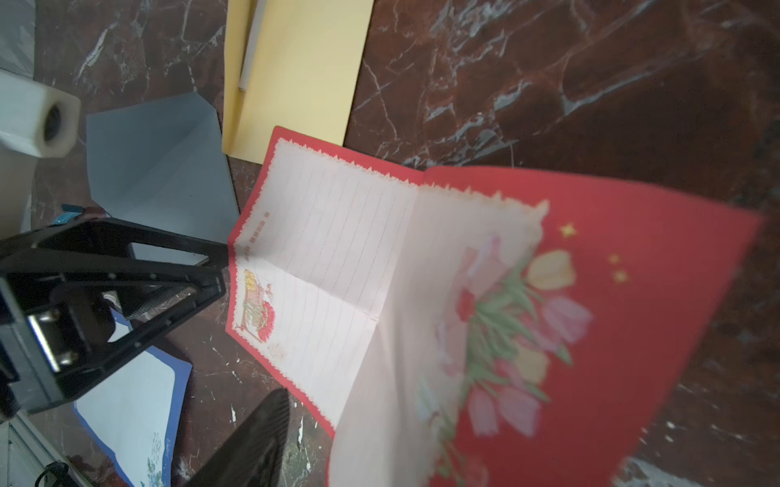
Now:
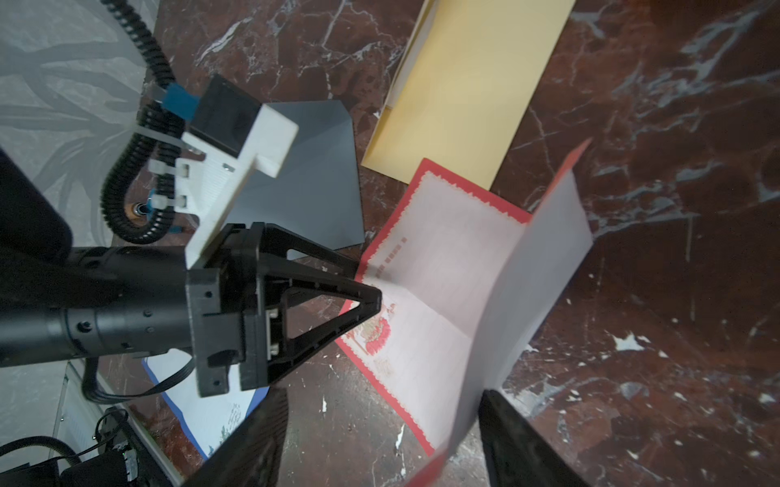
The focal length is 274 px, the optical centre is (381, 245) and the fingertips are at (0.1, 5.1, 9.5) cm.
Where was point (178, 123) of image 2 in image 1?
out of view
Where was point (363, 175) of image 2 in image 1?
[234, 167]
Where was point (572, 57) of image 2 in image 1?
[392, 2]
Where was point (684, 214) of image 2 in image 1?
[505, 143]
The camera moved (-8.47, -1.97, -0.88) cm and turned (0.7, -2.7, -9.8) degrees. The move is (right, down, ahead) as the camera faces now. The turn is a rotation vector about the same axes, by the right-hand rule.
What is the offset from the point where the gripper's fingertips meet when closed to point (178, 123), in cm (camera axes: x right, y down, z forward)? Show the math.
In image 1: out of view, so can't triangulate
Estimated depth ≈ 14.3 cm
Right of the camera ≈ -10.6 cm
Down from the camera ≈ -6.0 cm
From the fingertips = (right, down, depth) - fingertips = (-10.6, -6.0, 14.3) - (0.1, 5.1, 9.5) = (-10.7, -11.1, 4.8) cm
Between the fingers? no
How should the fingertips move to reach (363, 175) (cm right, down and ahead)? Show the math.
In image 1: (234, 167)
Lens distortion: small
With the camera's turn undone = (234, 167) rotated by (-0.7, 2.7, 9.8) degrees = (265, 150)
Shift in x = 265 - 363 = -98 px
Pixels from centre = 265 - 381 = -116 px
Depth = (focal length × move right - pixels from centre × move ahead) / shift = (274 × (-8.47) - (-116) × (-0.88)) / (-98) = (-2320.78 - 102.08) / (-98) = -2422.86 / (-98) = 24.7 cm
Right of the camera ≈ -1.7 cm
Down from the camera ≈ -5.8 cm
From the fingertips = (right, down, depth) - fingertips = (-1.7, -5.8, 24.7) - (0.1, 5.1, 9.5) = (-1.8, -10.9, 15.2) cm
Between the fingers? no
